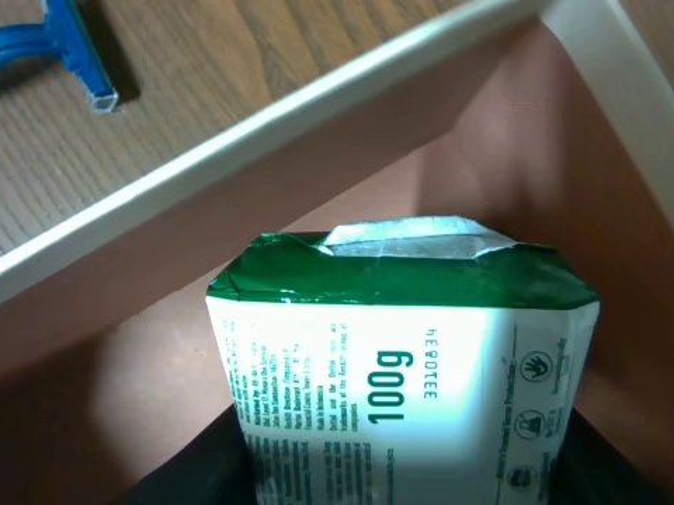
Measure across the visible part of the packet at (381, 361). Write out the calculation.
Real span ≈ 4.8 cm
Edge pixels: (223, 361), (583, 361)
Span in pixels = 583 - 223 = 360 px
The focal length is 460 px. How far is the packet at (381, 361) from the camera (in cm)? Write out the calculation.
Depth = focal length * real span / span in pixels = 460 * 4.8 / 360 = 6.1 cm
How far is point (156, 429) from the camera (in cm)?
14.2
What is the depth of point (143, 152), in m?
0.145
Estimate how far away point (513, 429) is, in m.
0.061
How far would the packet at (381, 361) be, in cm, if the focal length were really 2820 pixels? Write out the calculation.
Depth = focal length * real span / span in pixels = 2820 * 4.8 / 360 = 37.6 cm
